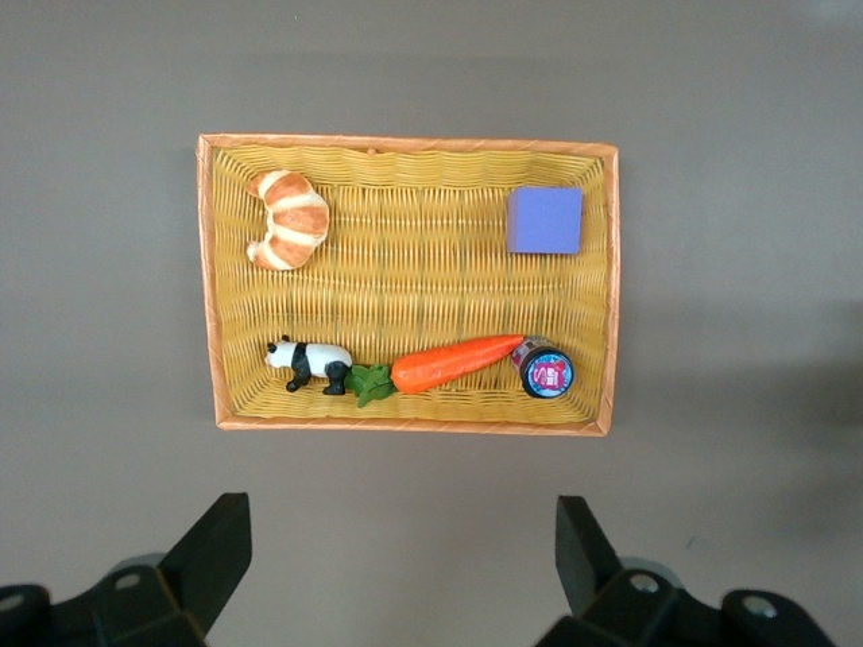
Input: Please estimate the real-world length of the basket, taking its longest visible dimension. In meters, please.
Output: 0.396 m
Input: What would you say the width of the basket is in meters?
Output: 0.279 m
